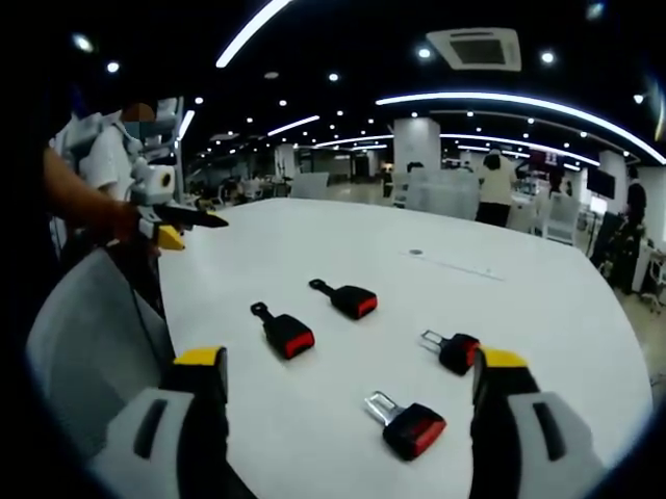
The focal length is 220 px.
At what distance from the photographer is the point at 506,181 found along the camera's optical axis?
6.302 feet

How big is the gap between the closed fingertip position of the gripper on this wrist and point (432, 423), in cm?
12.6

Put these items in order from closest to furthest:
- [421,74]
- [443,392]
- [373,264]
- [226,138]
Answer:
1. [443,392]
2. [373,264]
3. [421,74]
4. [226,138]

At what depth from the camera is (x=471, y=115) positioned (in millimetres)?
3898

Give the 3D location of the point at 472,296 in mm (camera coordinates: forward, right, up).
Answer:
(373, 262, -85)

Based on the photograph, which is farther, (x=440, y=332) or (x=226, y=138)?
(x=226, y=138)

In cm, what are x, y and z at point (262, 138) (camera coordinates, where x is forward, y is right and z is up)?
(549.3, -228.9, 337.9)

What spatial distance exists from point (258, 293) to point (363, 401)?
0.303 metres

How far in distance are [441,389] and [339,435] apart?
0.128 metres

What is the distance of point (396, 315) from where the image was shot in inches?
13.63

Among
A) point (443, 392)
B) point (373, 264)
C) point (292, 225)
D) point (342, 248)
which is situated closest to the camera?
point (443, 392)

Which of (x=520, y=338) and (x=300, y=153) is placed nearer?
(x=520, y=338)

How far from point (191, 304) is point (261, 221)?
0.718 metres

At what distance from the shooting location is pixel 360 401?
20.2 centimetres

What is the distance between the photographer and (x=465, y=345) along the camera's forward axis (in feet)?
0.747

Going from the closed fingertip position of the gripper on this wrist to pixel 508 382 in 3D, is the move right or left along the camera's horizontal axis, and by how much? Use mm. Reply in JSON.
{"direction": "right", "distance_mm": 63}

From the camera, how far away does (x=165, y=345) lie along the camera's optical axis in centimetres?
26.6

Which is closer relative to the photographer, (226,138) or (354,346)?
(354,346)

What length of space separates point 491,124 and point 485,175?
4.023m

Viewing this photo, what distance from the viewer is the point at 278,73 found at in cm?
259.1

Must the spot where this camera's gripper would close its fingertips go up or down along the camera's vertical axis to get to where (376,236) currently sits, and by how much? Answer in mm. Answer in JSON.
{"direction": "up", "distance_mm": 123}

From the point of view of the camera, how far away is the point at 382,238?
720mm

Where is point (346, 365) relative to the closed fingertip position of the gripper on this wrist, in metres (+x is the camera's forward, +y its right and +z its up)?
(0.130, 0.002, -0.081)

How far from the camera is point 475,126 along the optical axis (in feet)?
14.861

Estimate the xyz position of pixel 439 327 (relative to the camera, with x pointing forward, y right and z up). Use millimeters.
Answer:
(306, 155, -116)

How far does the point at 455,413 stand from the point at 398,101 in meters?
5.242

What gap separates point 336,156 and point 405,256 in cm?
598.1
